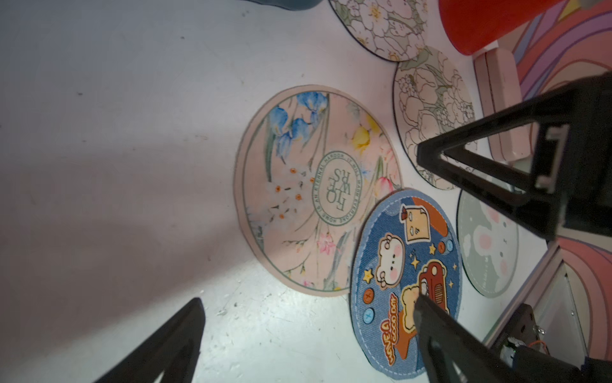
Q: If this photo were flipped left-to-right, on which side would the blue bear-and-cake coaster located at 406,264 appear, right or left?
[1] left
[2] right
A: [1] left
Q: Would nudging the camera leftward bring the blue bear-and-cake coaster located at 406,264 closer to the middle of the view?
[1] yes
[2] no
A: [2] no
